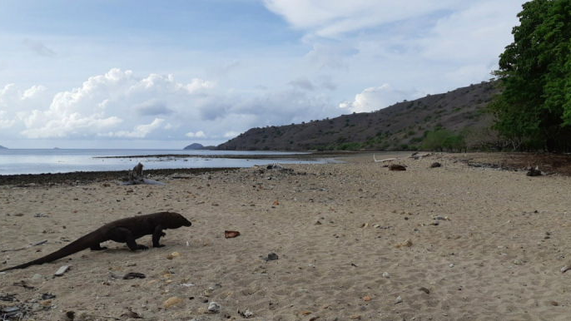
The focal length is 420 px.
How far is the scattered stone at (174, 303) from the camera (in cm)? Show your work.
Endpoints: (162, 305), (182, 299)
Physical span ≈ 22.6 cm
Span in pixels = sqrt((182 - 162)^2 + (305 - 299)^2) = 21 px
Depth = focal length * physical span / span in pixels = 420 * 22.6 / 21 = 452.0 cm
